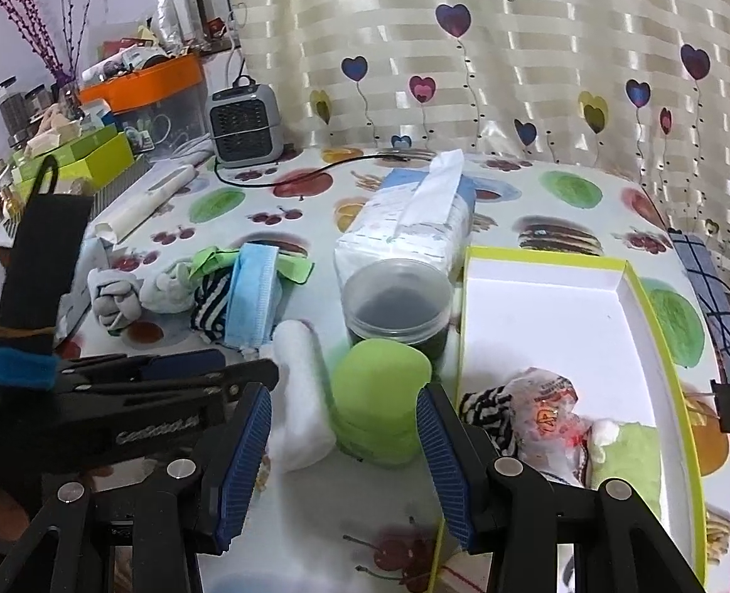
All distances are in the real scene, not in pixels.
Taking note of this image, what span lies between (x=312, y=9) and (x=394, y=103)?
0.23m

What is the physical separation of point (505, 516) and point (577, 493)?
21mm

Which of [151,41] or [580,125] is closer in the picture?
[580,125]

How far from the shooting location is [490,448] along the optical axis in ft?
0.28

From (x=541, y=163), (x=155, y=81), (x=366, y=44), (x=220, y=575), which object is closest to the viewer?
(x=220, y=575)

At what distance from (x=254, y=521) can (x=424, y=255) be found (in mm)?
202

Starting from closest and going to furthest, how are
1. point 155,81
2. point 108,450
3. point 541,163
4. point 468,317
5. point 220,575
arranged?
point 108,450 < point 220,575 < point 468,317 < point 541,163 < point 155,81

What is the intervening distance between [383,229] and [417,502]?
0.603ft

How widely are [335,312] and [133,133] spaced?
0.72m

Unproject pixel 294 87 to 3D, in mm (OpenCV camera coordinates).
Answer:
(-128, -395, 645)

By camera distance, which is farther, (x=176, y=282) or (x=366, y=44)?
(x=366, y=44)

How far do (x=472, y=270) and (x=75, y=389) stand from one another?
29.3 cm

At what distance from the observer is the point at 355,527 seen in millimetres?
186

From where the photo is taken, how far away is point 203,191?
54.6 cm

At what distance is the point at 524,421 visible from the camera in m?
0.18

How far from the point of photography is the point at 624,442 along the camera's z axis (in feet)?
0.53

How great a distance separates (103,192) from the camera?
57.6 cm

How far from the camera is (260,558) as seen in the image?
17.2 centimetres

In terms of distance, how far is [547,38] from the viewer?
47.7cm

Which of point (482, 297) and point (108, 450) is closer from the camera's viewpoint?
point (108, 450)

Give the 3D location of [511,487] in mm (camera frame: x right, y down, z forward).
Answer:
(32, 40, 71)

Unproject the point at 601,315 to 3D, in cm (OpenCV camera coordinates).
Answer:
(19.8, 1.6, 27.9)

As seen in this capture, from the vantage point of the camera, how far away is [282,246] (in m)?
0.40
